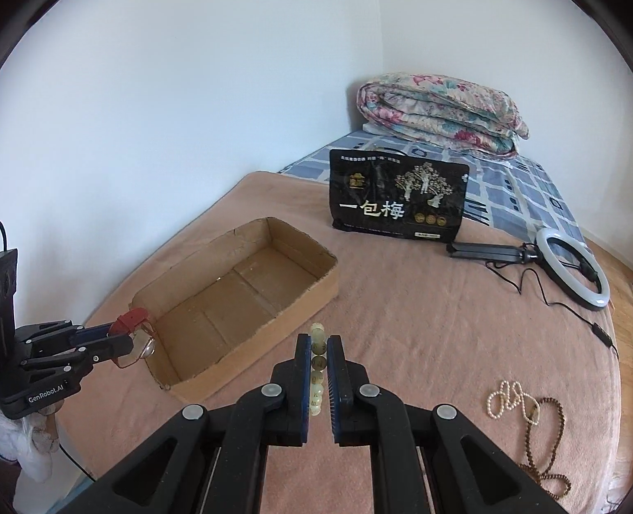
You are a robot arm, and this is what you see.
<question>Would the surface at x=315, y=134 be more than 36 centimeters from the camera in this shot?</question>
<answer>yep</answer>
<question>Which one is more in the foreground, the surface at x=340, y=112 or the surface at x=142, y=97?</question>
<answer>surface at x=142, y=97</answer>
<question>Where along the depth axis is the surface at x=225, y=95, counting from the camera, in cm?</question>
<answer>48.9</answer>
<question>What's the z-distance of the surface at x=478, y=402 from the camera, in cm?</question>
<answer>21.3</answer>
